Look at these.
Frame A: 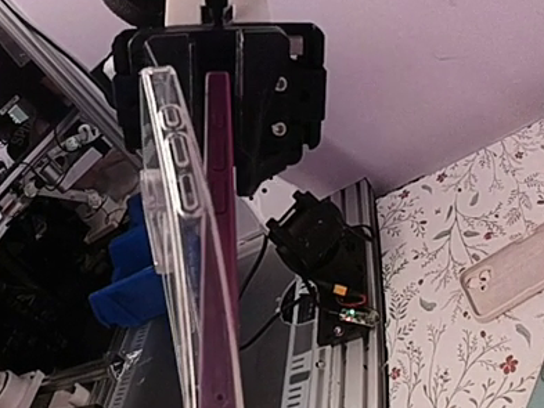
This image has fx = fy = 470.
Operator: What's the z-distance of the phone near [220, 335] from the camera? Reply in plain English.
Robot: Relative to the camera, the phone near [220, 335] sits at a depth of 9 cm.
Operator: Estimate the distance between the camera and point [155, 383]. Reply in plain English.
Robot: Looking through the camera, point [155, 383] is about 72 cm away.
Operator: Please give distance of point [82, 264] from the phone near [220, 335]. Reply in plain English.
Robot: distance from point [82, 264] to the phone near [220, 335] is roughly 367 cm
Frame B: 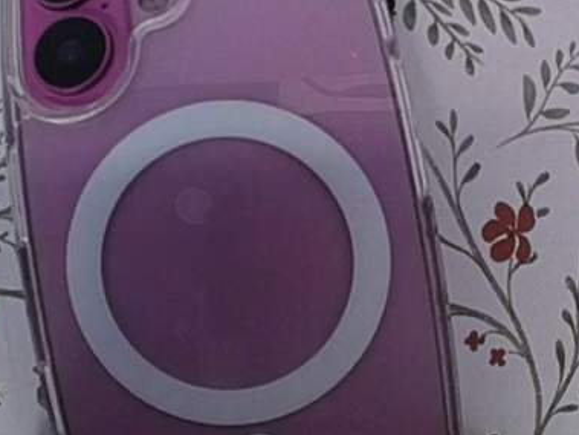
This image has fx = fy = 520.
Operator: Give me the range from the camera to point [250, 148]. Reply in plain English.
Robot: From where the picture was taken, point [250, 148] is about 10 cm away.
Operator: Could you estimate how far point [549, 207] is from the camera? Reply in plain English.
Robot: The depth of point [549, 207] is 10 cm.
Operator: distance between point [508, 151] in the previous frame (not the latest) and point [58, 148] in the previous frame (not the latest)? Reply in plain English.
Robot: The segment joining point [508, 151] in the previous frame (not the latest) and point [58, 148] in the previous frame (not the latest) has a length of 78 cm.
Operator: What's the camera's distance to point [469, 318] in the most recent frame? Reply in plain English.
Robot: As far as I can tell, point [469, 318] in the most recent frame is 10 cm from the camera.
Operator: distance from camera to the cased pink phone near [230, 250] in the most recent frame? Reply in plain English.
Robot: The cased pink phone near [230, 250] in the most recent frame sits 10 cm from the camera.
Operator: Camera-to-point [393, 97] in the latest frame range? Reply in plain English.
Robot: Point [393, 97] in the latest frame has a depth from the camera of 10 cm.
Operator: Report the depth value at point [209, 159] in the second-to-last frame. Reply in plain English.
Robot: Seen from the camera, point [209, 159] in the second-to-last frame lies at a depth of 12 cm.
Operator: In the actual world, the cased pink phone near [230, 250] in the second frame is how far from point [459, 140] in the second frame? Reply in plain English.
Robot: The estimated distance from point [459, 140] in the second frame to the cased pink phone near [230, 250] in the second frame is 5 cm.
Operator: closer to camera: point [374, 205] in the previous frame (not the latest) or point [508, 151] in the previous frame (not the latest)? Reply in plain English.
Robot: Looking at point [374, 205] in the previous frame (not the latest) and point [508, 151] in the previous frame (not the latest), what sits nearer the lens is point [508, 151] in the previous frame (not the latest).
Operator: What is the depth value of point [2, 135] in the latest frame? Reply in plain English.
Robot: Relative to the camera, point [2, 135] in the latest frame sits at a depth of 9 cm.
